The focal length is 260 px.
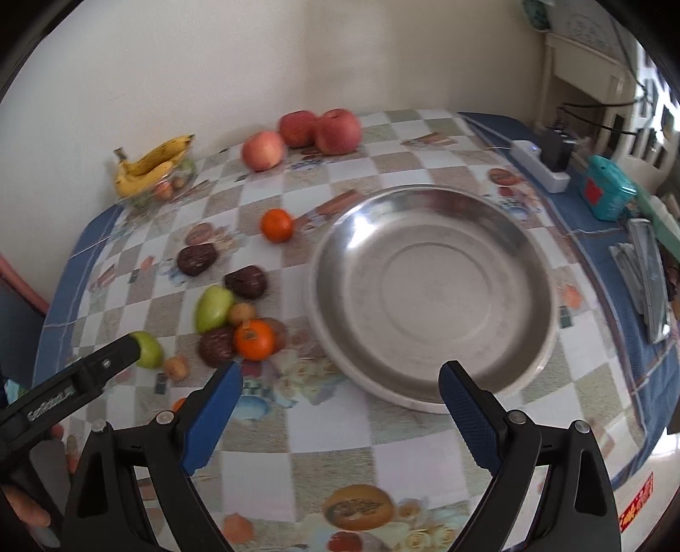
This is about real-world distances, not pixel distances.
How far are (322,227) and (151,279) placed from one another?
0.26 m

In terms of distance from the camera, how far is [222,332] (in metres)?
0.22

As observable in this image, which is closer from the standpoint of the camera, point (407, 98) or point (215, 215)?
point (215, 215)

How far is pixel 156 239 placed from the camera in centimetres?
34.9

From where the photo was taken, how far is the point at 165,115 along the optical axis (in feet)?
1.22

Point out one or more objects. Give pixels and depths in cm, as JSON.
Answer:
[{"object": "tabletop", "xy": [408, 450], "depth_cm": 16.6}, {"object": "shiny metal dish", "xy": [431, 293], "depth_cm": 23.4}]

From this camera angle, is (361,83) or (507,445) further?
(361,83)

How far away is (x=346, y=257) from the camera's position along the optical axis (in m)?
0.26

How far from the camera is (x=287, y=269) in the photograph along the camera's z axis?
0.896 feet

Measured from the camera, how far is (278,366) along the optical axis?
21.9 cm

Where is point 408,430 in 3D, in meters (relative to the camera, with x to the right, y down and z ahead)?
(0.053, 0.107, 0.175)

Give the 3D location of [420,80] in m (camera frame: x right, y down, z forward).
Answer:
(0.170, -0.436, 0.390)

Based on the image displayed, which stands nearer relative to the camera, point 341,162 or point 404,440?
point 404,440

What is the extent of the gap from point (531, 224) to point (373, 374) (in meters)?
0.27

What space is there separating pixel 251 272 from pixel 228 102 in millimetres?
421

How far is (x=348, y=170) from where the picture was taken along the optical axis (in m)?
0.34

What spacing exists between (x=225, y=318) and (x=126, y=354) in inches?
4.49

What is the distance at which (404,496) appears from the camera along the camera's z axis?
0.476 feet
